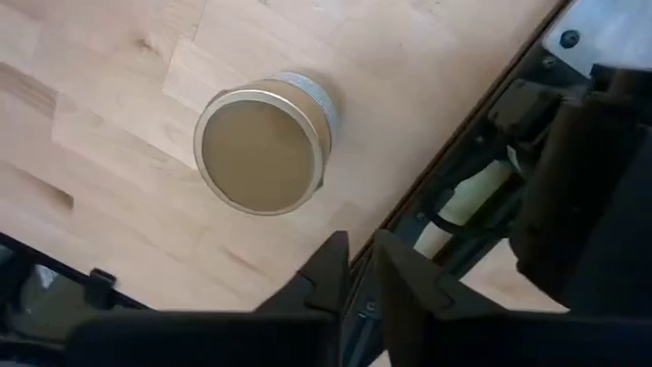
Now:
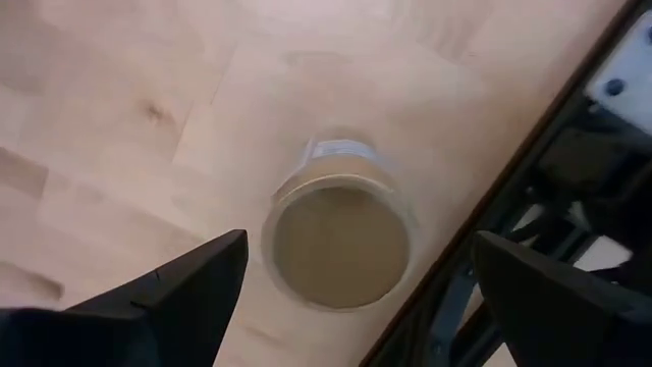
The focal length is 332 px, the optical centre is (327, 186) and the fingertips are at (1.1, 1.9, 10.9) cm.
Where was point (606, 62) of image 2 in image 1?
[564, 12]
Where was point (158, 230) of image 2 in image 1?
[150, 155]
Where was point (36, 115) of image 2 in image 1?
[45, 41]
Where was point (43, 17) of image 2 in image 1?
out of view
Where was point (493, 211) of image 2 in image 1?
[446, 161]
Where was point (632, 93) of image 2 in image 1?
[586, 43]
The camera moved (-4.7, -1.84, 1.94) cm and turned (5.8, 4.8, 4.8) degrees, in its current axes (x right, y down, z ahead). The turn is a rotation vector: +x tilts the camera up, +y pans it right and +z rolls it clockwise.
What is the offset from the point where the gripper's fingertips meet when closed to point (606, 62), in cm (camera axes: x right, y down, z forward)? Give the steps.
Match in image 1: (564, 12)
Lens distortion: small
Without the rotation = (564, 12) rotated by (-5.8, -4.8, -4.8) degrees = (502, 44)
Disparity in x = 502 - 606 = -104 px
Pixels from centre = 502 - 327 = 175 px
Depth = (focal length * move right - pixels from centre * move ahead) / disparity = (332 * (-4.7) - 175 * 1.94) / (-104) = (-1560.4 - 339.5) / (-104) = -1899.9 / (-104) = 18.3 cm
Right of the camera ~ 15.6 cm
Down from the camera ~ -6.9 cm
Offset = (right, down, depth) - fingertips = (15.6, -6.9, 18.3) - (1.1, 1.9, 10.9) = (14.5, -8.8, 7.4) cm
Between the fingers? no
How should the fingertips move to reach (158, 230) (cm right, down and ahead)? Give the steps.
Match in image 1: (150, 155)
Lens distortion: small
Without the rotation = (150, 155) rotated by (-5.8, -4.8, -4.8) degrees = (112, 205)
Disparity in x = 112 - 158 = -46 px
Pixels from centre = 112 - 327 = -215 px
Depth = (focal length * move right - pixels from centre * move ahead) / disparity = (332 * (-4.7) - (-215) * 1.94) / (-46) = (-1560.4 - (-417.1)) / (-46) = -1143.3 / (-46) = 24.9 cm
Right of the camera = (x - centre x) * depth / focal length = (158 - 327) * 24.9 / 332 = -12.7 cm
Down from the camera = (y - centre y) * depth / focal length = (230 - 186) * 24.9 / 332 = 3.3 cm
Offset = (right, down, depth) - fingertips = (-12.7, 3.3, 24.9) - (1.1, 1.9, 10.9) = (-13.8, 1.4, 14.0) cm
Between the fingers? no
